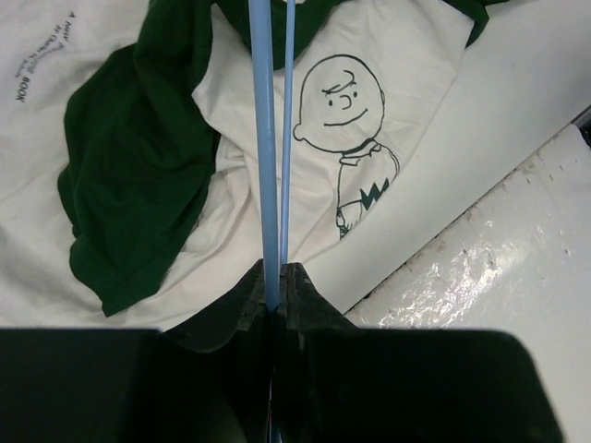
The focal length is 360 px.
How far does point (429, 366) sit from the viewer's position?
0.032 meters

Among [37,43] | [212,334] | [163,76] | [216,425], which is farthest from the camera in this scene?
[37,43]

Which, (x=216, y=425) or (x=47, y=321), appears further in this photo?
(x=47, y=321)

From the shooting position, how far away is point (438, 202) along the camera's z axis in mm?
381

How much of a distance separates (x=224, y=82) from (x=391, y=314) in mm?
275

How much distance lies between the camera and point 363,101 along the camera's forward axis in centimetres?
34.6

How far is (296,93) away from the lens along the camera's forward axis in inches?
12.51

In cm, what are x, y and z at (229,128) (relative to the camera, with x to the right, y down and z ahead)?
(-5.1, -8.0, 29.4)

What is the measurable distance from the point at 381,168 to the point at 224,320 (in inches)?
11.56

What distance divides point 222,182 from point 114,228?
0.097 meters

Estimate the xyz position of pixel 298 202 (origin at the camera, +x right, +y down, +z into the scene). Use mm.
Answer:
(7, -23, 335)

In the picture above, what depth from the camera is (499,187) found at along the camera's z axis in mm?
394

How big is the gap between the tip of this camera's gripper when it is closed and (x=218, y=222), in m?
0.186

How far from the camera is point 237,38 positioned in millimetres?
297

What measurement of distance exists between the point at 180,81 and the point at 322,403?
11.50 inches

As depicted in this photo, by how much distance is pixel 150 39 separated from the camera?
0.832 ft

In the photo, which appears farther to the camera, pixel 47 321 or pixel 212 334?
pixel 47 321

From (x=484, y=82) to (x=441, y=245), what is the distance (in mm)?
182

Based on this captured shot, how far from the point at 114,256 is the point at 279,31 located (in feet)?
0.730

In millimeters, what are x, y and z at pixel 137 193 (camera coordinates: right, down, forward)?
(-123, -27, 286)

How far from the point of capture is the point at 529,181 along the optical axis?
15.78 inches

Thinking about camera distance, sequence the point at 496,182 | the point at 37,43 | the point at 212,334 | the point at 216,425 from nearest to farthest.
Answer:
the point at 216,425 < the point at 212,334 < the point at 37,43 < the point at 496,182

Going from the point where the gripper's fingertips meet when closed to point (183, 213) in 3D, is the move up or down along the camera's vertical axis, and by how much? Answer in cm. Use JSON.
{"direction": "up", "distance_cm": 2.9}

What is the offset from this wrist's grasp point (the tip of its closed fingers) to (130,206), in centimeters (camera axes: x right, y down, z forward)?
(-12.2, -3.4, 13.5)

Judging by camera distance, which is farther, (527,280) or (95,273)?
(527,280)

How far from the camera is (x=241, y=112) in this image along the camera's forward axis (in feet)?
0.977

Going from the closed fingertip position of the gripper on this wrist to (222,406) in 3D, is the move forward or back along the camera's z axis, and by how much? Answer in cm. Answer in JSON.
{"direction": "back", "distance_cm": 9.6}
